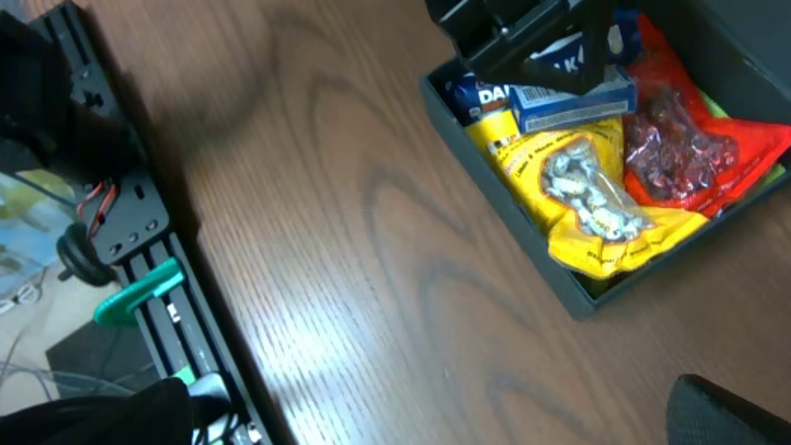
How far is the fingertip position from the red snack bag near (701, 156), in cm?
30.2 centimeters

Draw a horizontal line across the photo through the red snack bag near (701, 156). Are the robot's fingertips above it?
no

